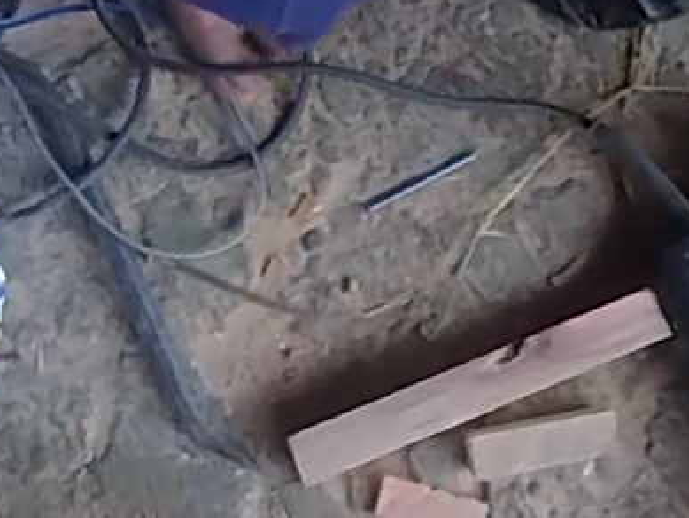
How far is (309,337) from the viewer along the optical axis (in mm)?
602

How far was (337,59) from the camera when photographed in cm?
62.0

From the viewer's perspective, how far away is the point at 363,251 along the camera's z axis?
0.611 meters

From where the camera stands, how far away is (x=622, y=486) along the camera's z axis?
60.2cm

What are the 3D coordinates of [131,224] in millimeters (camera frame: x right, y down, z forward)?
(-128, -21, 590)

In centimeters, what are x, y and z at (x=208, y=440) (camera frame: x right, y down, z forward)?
(-7.7, 10.1, 56.2)

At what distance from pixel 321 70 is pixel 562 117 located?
0.151 m

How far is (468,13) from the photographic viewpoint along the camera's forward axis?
638 mm

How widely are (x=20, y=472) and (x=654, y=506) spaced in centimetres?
36.3

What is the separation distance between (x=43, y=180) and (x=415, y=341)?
245 mm

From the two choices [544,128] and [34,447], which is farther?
[544,128]

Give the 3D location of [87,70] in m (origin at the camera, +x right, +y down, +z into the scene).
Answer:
(-0.159, -0.117, 0.604)

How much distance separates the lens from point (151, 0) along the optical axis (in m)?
0.611

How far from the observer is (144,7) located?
613 millimetres

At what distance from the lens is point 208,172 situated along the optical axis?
0.603m

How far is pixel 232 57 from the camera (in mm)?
596

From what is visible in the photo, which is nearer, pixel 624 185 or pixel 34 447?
pixel 34 447

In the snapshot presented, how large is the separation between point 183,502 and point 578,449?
0.221 m

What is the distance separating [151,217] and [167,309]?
5.6cm

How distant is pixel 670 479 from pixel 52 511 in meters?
0.354
